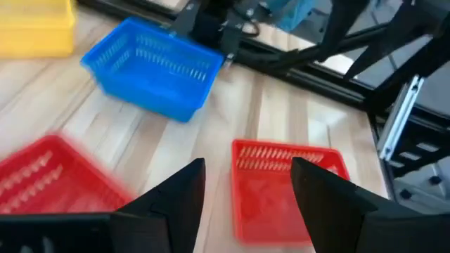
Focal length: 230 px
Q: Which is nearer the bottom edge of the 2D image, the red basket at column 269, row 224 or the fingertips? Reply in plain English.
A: The red basket at column 269, row 224 is closer to the bottom edge than the fingertips.
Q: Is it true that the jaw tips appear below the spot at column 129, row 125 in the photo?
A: Yes.
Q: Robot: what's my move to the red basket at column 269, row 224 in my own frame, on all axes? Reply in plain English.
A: Looks like 0.042 m right, 0.150 m down and 0.126 m forward.
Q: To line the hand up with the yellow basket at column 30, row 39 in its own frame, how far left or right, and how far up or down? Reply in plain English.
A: In gripper coordinates, pointing the fingers straight at the yellow basket at column 30, row 39 calls for a shift of 0.269 m left and 0.066 m up.
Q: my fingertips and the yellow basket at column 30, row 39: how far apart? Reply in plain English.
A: It measures 0.354 m.
